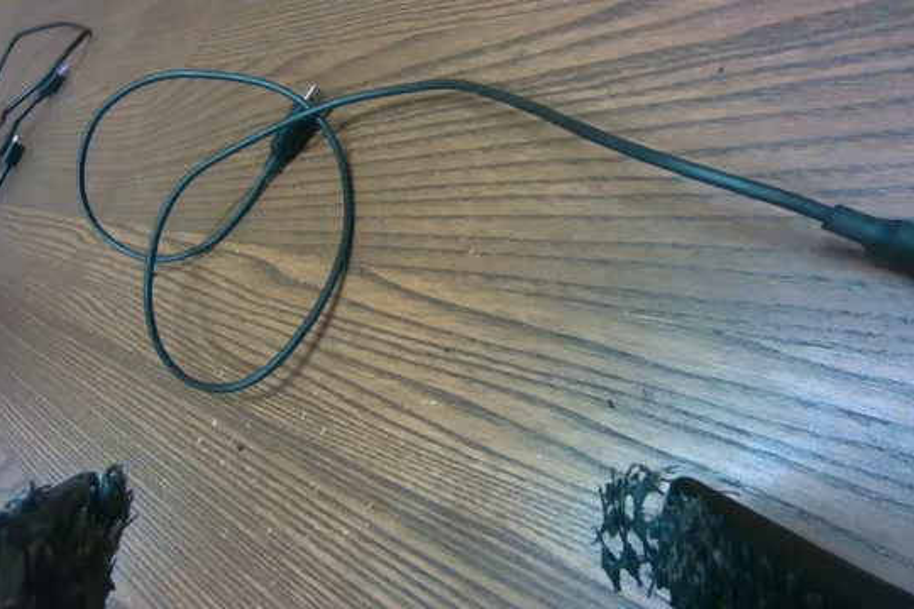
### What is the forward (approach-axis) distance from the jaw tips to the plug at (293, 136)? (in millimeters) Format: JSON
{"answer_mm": 215}

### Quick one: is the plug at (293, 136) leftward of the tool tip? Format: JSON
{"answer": true}

